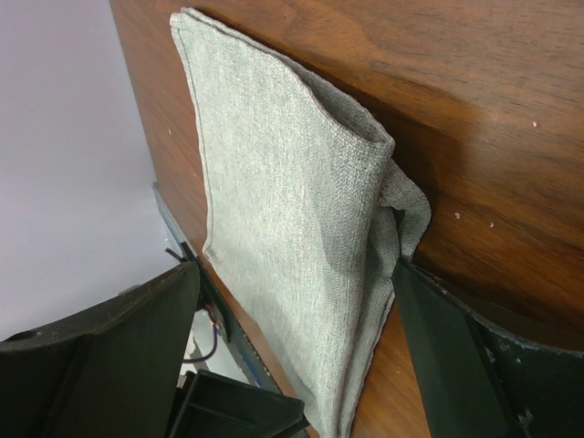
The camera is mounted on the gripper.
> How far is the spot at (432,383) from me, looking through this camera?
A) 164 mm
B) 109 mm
B
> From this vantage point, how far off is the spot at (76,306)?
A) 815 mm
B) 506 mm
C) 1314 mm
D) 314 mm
A
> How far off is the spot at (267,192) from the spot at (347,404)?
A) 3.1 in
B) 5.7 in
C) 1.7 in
B
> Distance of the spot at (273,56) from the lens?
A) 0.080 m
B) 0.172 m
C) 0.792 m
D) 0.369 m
B
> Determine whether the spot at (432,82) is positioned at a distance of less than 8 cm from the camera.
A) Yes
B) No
B
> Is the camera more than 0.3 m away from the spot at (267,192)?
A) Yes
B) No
B
